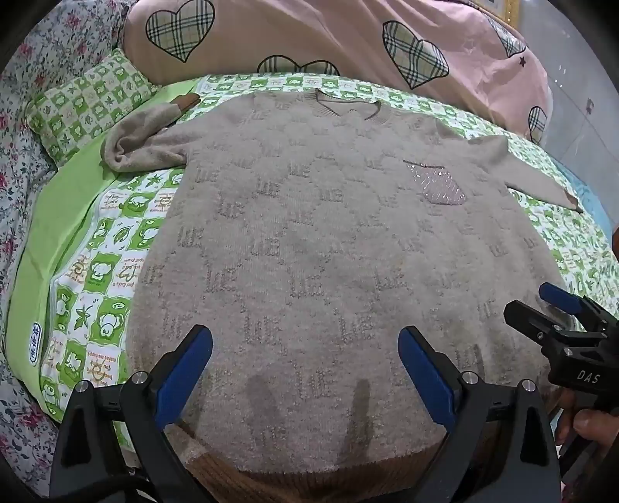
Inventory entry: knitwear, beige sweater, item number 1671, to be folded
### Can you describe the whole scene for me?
A beige knit sweater is spread out on a bed covered with a green and white printed sheet. A pink cover with plaid hearts lies behind it, and a green checked pillow sits beside floral fabric on the left. Black gripper jaws with blue pads reach in from the bottom, and a hand is partly visible at the right.

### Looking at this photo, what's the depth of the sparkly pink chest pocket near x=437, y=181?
283 mm.

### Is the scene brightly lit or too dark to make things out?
Brightly lit and clear

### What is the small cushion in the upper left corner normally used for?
It is normally used to rest or support the head when lying down.

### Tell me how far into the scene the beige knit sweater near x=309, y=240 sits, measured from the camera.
204 mm.

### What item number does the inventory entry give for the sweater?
The inventory entry gives item number 1671.

